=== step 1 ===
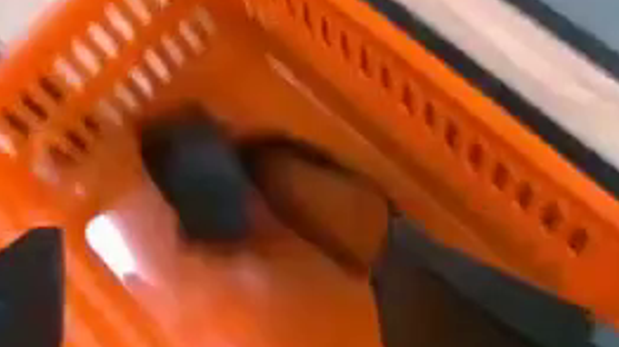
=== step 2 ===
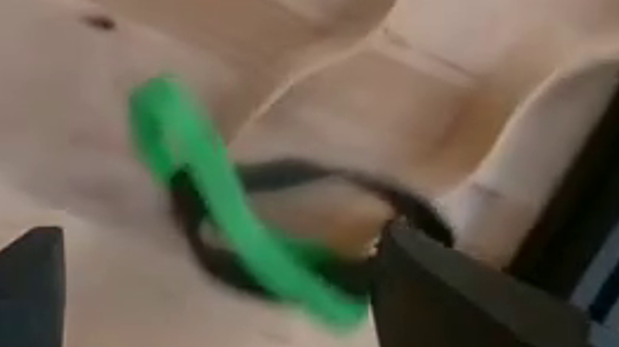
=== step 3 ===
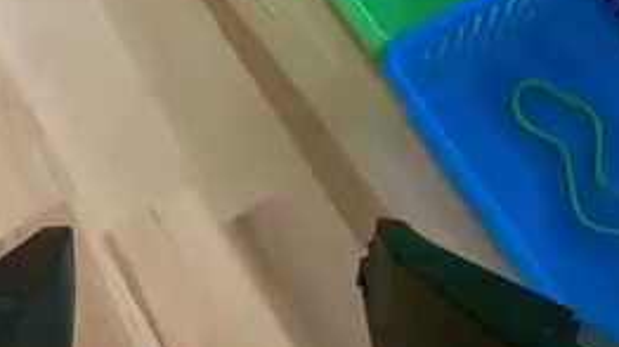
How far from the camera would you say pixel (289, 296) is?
The image puts pixel (289, 296) at a depth of 316 millimetres.
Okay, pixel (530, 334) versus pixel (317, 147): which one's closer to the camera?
In the comparison between pixel (530, 334) and pixel (317, 147), the closer to the camera is pixel (530, 334).
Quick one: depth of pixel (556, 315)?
Relative to the camera, pixel (556, 315) sits at a depth of 84 millimetres.
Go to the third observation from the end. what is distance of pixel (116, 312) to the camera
The z-distance from the camera to pixel (116, 312) is 217 millimetres.
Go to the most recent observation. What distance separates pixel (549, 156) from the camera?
Seen from the camera, pixel (549, 156) lies at a depth of 326 millimetres.
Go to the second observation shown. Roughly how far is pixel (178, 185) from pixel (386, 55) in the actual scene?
Straight-line distance, pixel (178, 185) to pixel (386, 55): 55 millimetres.
